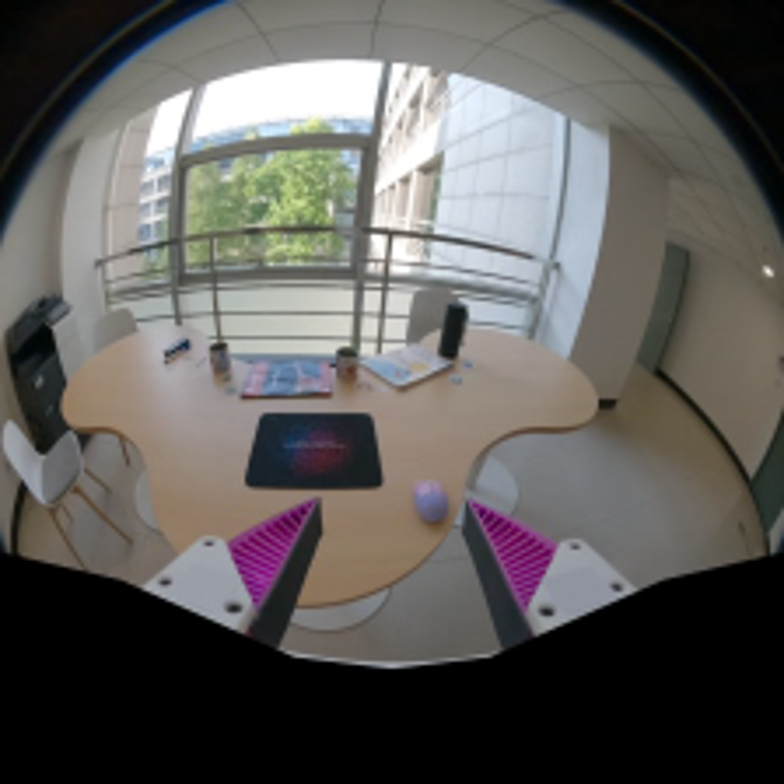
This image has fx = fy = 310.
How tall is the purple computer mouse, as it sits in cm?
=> 3.5 centimetres.
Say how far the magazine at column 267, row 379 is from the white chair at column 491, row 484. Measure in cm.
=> 135.0 centimetres.
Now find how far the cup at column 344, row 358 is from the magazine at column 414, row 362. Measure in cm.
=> 28.1 centimetres.
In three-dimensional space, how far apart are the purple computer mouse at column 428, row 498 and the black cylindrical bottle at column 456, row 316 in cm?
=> 72.8 centimetres.
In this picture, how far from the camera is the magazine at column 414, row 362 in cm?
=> 109.4 centimetres.
